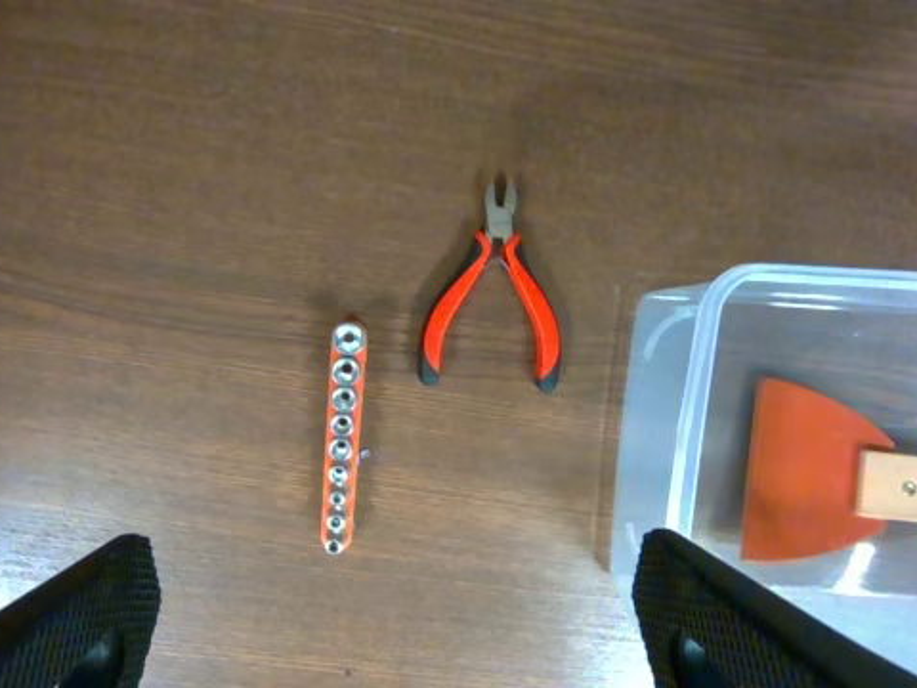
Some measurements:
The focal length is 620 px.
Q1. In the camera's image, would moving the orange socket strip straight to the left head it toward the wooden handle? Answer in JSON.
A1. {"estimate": "no"}

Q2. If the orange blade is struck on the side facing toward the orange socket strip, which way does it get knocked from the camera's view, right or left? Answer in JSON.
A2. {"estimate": "right"}

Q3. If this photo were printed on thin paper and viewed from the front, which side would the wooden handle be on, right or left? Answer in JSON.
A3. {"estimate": "right"}

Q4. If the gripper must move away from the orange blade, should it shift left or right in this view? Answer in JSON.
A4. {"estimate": "left"}

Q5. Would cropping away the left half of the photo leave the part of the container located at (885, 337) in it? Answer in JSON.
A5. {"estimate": "yes"}

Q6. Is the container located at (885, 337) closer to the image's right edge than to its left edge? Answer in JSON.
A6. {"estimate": "yes"}

